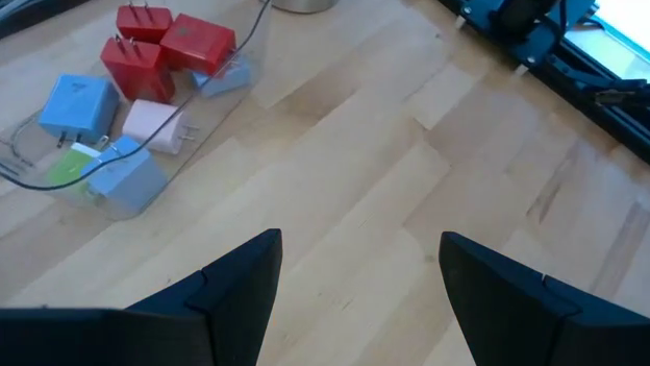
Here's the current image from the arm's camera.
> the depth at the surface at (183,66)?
About 32.7 cm.
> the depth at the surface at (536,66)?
About 44.6 cm.
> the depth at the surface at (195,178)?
About 32.8 cm.
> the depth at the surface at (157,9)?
About 32.4 cm.
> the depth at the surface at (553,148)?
About 41.2 cm.
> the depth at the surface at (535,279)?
About 7.1 cm.
